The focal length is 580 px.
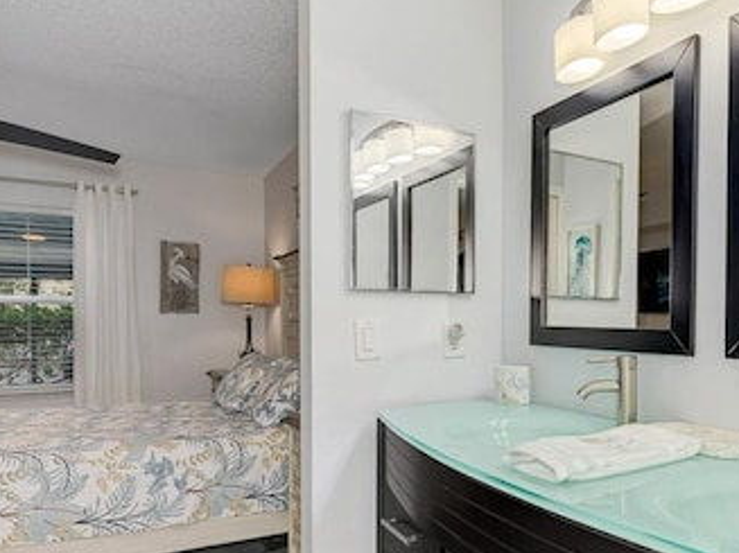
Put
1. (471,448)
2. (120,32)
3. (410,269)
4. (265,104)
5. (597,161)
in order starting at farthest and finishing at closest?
(265,104), (120,32), (410,269), (597,161), (471,448)

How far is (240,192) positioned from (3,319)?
1.91 metres

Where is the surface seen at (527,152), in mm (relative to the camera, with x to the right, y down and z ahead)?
(516, -392, 1822)

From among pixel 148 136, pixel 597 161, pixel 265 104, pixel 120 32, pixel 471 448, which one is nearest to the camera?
pixel 471 448

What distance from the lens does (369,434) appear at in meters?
1.75

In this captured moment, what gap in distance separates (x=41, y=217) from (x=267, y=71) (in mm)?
2551

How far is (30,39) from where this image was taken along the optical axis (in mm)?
3137

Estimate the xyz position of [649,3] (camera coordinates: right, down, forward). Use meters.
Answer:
(0.64, -0.62, 1.26)

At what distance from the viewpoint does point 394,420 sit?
1.56 meters

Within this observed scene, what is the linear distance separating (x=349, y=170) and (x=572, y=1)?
31.8 inches

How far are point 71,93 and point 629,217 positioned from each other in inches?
134

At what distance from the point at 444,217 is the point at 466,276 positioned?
0.20 metres

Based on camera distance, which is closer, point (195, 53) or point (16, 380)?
point (195, 53)

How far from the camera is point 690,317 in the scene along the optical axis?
3.92 feet

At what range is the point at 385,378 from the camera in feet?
5.86

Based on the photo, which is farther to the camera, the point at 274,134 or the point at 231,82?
the point at 274,134

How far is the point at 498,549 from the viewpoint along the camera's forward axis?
996 millimetres

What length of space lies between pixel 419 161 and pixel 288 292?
9.33ft

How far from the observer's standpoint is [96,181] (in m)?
4.96

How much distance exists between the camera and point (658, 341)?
1.27 m

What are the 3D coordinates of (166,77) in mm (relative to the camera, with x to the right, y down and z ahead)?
(-988, -1016, 3471)

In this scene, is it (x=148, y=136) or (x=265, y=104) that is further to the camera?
(x=148, y=136)

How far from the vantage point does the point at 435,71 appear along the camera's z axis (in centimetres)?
190
